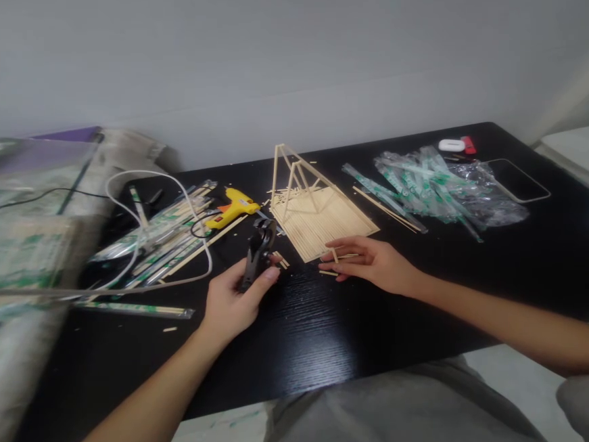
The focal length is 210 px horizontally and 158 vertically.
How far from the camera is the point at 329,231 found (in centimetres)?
40.5

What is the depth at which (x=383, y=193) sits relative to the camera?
0.427 metres

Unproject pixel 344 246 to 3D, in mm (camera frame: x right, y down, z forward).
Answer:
(76, 51, 321)

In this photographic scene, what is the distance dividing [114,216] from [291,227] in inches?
15.20

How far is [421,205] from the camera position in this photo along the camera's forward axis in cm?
38.1

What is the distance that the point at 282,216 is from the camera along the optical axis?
44.7 cm

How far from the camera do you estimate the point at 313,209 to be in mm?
438

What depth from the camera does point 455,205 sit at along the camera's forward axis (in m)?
0.364

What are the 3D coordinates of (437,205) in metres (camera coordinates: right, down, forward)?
(0.281, -0.041, 0.379)

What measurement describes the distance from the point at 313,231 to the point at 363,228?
9.5cm

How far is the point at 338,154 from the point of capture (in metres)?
0.524

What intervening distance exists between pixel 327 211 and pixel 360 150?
0.791 ft

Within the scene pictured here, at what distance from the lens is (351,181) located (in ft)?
1.687

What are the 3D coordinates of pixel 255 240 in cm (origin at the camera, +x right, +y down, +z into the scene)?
(-4.1, 2.9, 25.5)

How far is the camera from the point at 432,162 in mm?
425

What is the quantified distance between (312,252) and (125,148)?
633 mm
